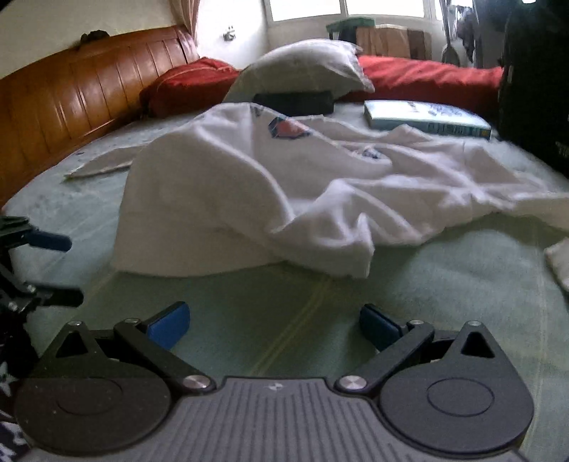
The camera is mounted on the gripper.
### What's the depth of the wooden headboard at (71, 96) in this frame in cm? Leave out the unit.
82.7

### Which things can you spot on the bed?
A crumpled pale cloth, a light grey pillow, red cushions, a flat box and a small black object.

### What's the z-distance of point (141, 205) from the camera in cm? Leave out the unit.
17.6

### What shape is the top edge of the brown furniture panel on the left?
Its top edge is gently curved, sloping down towards the near end.

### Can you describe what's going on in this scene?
A gripper with two dark fingers is held over a bed covered in a grey-green sheet, facing a rumpled pale cloth. Pillows, red cushions and a box lie behind the cloth, with a window at the back of the room. Part of another dark mechanical device pokes in from the left.

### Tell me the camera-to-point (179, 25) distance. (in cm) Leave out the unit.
122.3

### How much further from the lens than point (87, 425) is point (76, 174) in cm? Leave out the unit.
44.6

